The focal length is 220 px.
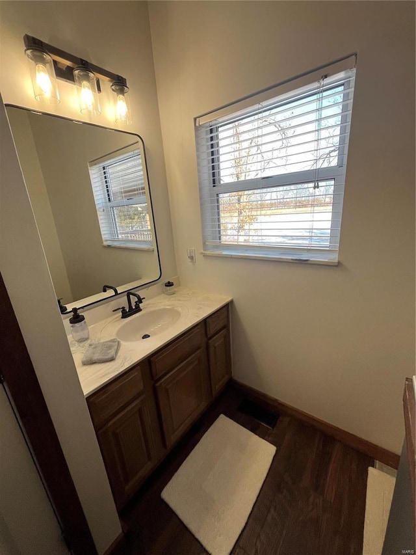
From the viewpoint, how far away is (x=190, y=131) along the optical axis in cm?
151

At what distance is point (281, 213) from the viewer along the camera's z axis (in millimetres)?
1368

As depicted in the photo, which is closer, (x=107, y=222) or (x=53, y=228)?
(x=53, y=228)

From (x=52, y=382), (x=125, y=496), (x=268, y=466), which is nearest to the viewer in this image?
(x=52, y=382)

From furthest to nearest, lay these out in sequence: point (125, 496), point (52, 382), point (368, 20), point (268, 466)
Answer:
point (268, 466), point (125, 496), point (368, 20), point (52, 382)

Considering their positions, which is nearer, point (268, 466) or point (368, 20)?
point (368, 20)

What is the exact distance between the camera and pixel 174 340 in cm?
126

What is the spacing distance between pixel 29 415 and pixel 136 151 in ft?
5.11

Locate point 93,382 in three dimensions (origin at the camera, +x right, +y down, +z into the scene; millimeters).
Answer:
(-481, 442, 928)

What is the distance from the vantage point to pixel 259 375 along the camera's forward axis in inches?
68.4

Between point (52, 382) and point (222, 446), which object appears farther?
point (222, 446)

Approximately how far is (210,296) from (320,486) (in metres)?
1.28

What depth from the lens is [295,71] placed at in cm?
111

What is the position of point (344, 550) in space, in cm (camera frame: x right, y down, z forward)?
(62, 124, 100)

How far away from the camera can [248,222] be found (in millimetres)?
1512

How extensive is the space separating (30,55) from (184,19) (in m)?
0.92

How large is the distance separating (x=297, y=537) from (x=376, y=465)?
63 centimetres

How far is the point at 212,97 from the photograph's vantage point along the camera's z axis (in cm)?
137

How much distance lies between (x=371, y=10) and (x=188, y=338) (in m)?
1.70

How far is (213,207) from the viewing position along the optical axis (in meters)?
1.65

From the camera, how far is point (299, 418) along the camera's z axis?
160cm

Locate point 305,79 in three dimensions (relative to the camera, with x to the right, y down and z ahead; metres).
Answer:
(0.48, -0.98, 1.09)

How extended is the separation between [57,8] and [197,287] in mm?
1729
